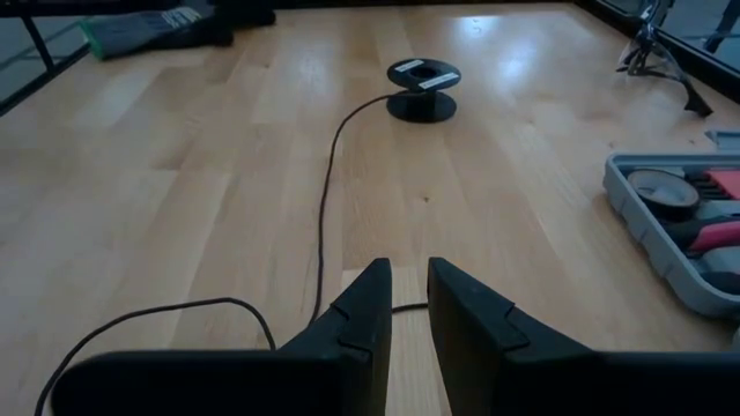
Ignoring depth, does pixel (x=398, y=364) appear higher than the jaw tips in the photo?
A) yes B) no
B
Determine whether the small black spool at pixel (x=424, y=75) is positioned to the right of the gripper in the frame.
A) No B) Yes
B
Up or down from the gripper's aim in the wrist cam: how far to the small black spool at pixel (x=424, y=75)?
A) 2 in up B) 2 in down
A
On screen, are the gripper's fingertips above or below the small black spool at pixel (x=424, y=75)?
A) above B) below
B
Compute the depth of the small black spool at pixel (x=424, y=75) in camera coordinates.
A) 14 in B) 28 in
A
